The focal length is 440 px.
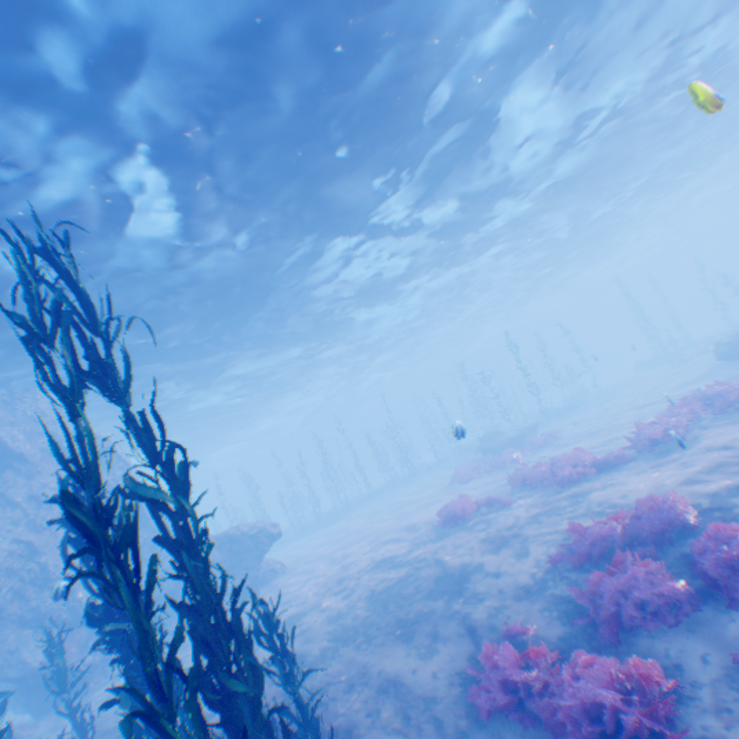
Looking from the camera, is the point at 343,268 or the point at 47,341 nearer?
the point at 47,341

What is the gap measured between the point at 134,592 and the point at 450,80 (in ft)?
51.8

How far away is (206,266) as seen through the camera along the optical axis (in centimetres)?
1741

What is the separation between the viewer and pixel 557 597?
8.20 meters

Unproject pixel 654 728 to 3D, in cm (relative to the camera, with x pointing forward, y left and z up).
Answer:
(543, -356, -452)

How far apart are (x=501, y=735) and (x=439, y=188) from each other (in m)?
19.3

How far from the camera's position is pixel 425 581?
36.1 ft

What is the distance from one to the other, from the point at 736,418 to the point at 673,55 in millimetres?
15289

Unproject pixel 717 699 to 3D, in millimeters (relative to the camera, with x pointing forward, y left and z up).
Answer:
(5386, -4268, -4079)

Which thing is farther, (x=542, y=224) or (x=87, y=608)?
(x=542, y=224)

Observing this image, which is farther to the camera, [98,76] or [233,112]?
[233,112]

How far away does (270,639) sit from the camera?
671 cm

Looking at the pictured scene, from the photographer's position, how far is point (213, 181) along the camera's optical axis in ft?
44.2

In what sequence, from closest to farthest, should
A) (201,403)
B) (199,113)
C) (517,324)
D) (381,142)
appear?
(199,113)
(381,142)
(201,403)
(517,324)

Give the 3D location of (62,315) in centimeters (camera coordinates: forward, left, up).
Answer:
(506, 361, 62)

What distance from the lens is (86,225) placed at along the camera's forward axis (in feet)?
41.6

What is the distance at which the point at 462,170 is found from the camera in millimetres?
19724

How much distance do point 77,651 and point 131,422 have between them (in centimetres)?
1488

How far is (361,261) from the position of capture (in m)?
23.6

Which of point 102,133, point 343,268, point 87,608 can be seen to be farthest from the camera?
point 343,268

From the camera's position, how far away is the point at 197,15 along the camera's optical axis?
363 inches

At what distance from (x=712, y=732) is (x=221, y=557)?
1782 cm

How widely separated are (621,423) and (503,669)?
1629 centimetres
